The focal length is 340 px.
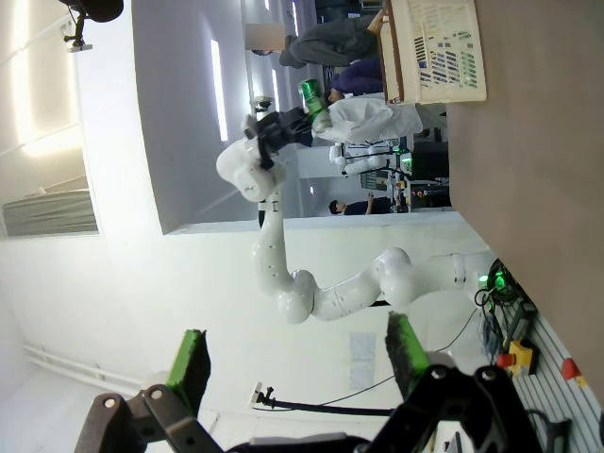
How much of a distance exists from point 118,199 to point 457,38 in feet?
7.65

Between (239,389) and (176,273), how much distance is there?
3.801 ft

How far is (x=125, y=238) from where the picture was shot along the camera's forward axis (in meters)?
2.32

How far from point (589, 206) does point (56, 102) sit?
3.78 metres

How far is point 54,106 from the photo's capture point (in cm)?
255.4

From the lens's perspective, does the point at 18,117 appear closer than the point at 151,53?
No

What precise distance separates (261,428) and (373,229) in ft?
6.73

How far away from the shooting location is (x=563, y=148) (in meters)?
0.37

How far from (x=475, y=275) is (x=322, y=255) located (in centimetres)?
121.0

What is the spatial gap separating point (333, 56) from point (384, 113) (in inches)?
17.38

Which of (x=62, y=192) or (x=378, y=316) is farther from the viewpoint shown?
(x=62, y=192)

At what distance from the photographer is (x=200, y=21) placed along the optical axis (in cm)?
274.0

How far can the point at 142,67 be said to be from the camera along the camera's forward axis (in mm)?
1953

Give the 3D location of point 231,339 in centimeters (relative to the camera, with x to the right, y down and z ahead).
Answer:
(-53.5, 80.5, 244.7)

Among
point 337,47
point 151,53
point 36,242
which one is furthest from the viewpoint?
point 36,242

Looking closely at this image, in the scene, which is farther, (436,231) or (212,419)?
(212,419)

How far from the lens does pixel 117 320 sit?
2643 millimetres

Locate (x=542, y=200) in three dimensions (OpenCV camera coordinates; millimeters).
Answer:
(392, -53, 456)

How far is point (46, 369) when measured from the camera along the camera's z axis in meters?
3.24

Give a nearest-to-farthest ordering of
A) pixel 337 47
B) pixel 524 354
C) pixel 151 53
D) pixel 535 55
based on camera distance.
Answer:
pixel 535 55, pixel 524 354, pixel 337 47, pixel 151 53

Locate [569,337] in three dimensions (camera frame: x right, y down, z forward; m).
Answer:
(0.381, 0.149, 0.360)

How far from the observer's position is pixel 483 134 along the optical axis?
702 mm

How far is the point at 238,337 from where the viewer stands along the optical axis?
2.43 meters
